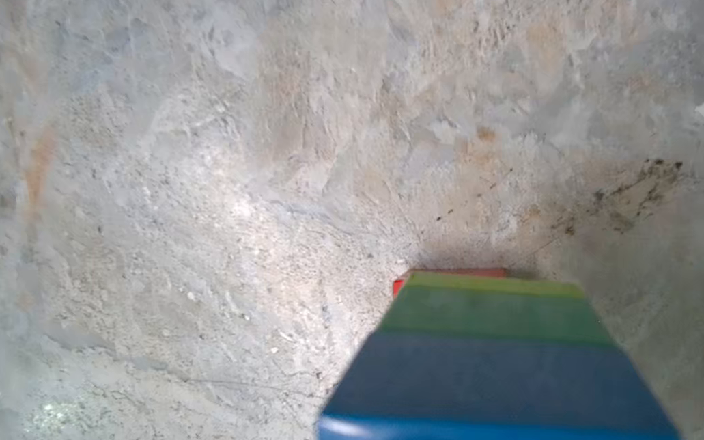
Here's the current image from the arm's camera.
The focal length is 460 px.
From the lens, the surface at column 362, row 267 is about 14.7 centimetres away.
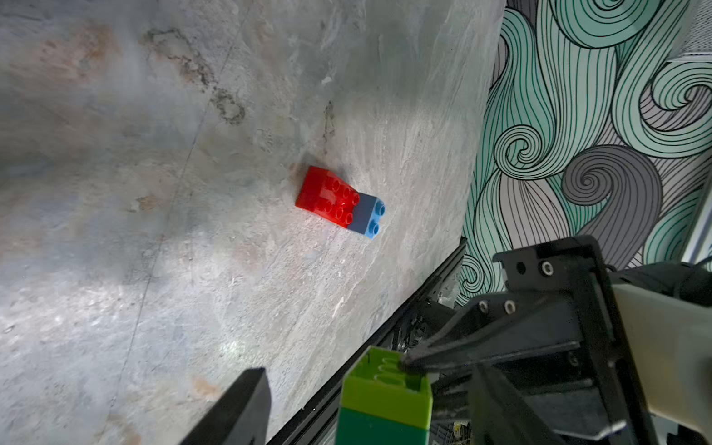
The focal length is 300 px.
From the lens, the surface at column 487, row 139 is about 69.2 centimetres away.
